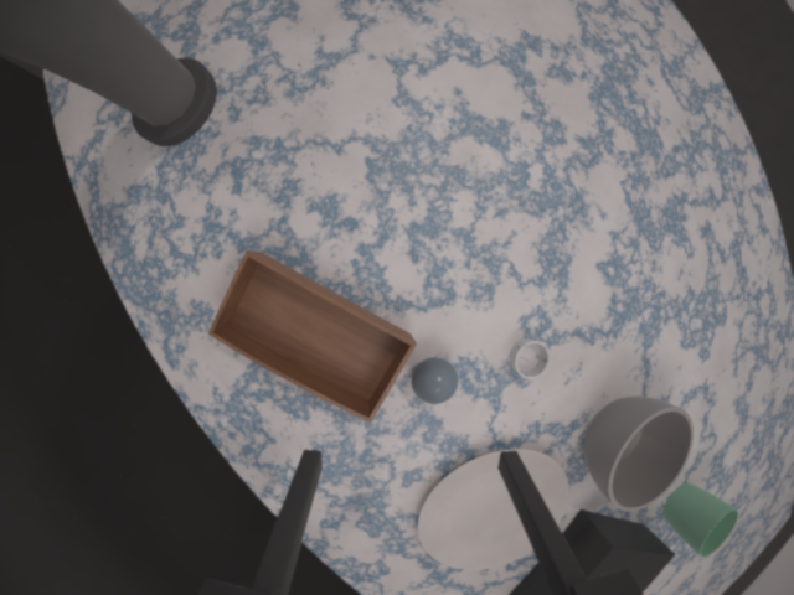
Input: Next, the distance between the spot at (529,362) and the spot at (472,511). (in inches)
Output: 6.6 inches
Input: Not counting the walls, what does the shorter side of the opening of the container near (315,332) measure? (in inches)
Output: 2.6 inches
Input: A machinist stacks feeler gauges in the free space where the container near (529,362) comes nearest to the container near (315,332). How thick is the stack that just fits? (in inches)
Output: 3.6 inches
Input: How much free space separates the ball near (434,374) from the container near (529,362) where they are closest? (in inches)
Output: 2.1 inches
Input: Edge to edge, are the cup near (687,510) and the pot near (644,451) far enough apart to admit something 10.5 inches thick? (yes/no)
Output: no
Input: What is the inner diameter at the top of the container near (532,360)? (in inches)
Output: 1.2 inches
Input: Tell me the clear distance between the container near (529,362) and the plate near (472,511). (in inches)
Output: 2.9 inches
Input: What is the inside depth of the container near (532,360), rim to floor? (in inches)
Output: 0.6 inches
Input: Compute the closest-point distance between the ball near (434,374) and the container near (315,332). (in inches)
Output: 0.5 inches
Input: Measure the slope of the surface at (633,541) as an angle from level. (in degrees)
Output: 90 degrees
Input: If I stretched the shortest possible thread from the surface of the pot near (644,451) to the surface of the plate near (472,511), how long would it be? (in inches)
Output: 1.0 inches
